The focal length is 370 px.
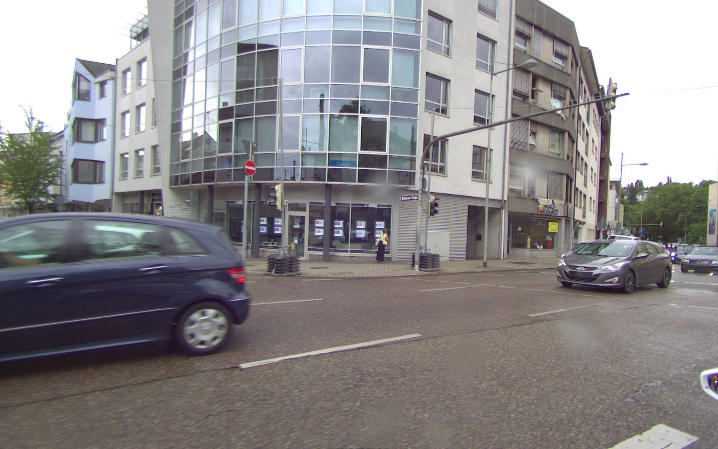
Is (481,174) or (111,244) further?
(481,174)

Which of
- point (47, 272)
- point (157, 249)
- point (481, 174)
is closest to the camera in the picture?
point (47, 272)

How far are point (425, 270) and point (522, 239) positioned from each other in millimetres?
18418

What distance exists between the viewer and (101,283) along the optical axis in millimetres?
3746

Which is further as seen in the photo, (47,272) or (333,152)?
(333,152)

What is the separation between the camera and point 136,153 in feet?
86.3

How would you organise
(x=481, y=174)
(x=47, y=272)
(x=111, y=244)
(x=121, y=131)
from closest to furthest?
1. (x=47, y=272)
2. (x=111, y=244)
3. (x=481, y=174)
4. (x=121, y=131)

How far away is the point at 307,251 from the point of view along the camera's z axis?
17.9 m

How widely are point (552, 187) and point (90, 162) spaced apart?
36692 millimetres

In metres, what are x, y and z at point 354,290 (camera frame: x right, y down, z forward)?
(-0.17, 1.47, 8.83)

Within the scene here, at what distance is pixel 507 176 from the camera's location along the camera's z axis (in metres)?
22.4

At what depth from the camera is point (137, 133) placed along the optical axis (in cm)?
2544

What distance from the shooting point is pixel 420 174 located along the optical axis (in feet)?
49.3

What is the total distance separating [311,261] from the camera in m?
15.7

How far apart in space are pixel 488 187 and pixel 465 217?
244 centimetres

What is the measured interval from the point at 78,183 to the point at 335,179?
1045 inches

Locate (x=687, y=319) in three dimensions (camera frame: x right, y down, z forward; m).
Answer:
(5.90, 1.60, 6.66)

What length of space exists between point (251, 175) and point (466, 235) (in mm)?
14209

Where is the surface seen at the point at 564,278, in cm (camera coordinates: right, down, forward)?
(622, 152, 1130)

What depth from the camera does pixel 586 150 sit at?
3725 cm

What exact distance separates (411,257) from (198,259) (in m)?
12.1

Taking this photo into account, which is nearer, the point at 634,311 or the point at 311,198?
the point at 634,311

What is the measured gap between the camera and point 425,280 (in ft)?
37.5
